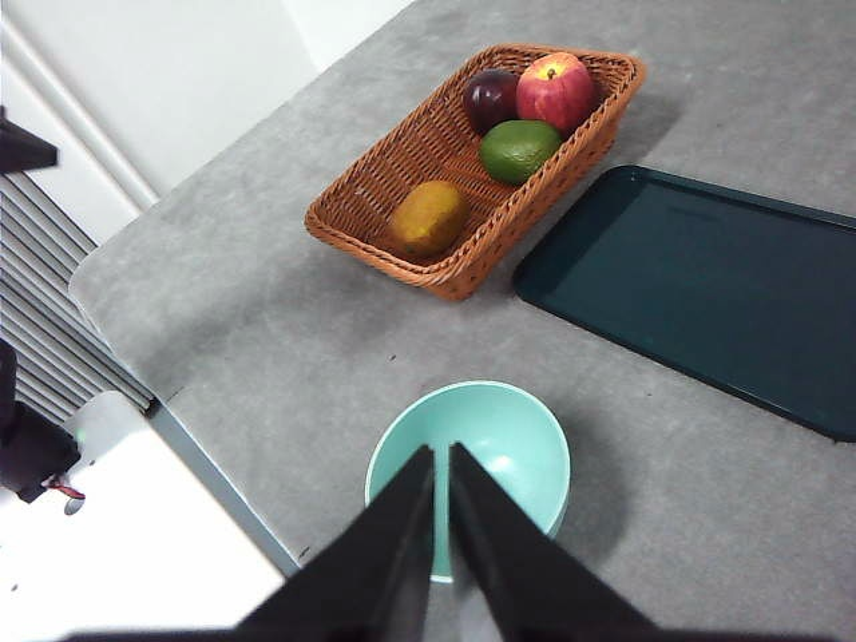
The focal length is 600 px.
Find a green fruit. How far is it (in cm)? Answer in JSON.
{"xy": [515, 147], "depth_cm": 51.2}
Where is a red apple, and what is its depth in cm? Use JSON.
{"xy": [557, 94], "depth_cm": 51.6}
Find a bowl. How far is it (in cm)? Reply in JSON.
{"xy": [510, 431], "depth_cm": 38.0}
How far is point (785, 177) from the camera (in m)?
0.47
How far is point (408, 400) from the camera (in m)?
0.45
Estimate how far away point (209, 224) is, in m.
0.71
